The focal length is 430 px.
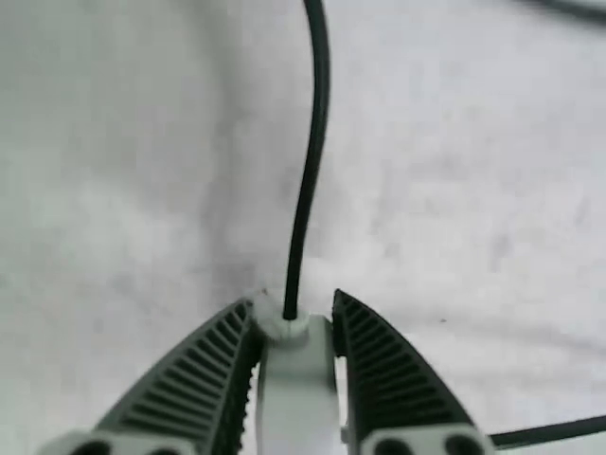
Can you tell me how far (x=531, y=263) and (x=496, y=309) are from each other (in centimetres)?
1.8

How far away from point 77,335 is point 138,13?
109 mm

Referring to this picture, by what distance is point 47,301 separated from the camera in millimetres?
144

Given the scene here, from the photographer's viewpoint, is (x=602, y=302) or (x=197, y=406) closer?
(x=197, y=406)

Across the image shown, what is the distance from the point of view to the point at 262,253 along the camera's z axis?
0.415ft

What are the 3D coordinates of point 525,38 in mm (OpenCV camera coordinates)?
(51, -40, 95)

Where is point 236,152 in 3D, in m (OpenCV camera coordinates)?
(-0.015, -0.018, 0.111)

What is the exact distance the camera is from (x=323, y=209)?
4.64 inches

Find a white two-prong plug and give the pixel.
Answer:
(294,374)

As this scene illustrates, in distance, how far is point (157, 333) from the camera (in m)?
0.14

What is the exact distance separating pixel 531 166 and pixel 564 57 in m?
0.03

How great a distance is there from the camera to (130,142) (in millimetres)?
113

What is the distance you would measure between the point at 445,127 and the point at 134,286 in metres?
0.10

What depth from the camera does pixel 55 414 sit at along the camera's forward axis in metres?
0.17

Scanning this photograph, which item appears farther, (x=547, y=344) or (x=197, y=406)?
(x=547, y=344)

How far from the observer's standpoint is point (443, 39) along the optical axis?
0.313 ft

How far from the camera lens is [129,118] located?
0.11 m
